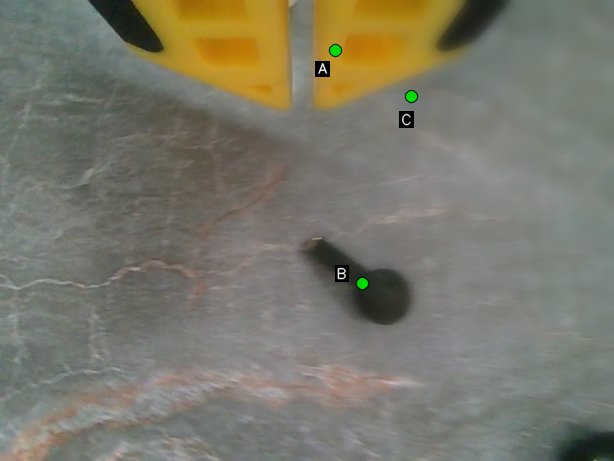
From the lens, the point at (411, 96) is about 0.13 m away.
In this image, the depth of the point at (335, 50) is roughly 0.06 m.
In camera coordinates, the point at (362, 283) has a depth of 0.10 m.
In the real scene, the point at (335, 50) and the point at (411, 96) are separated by 0.07 m, point to point.
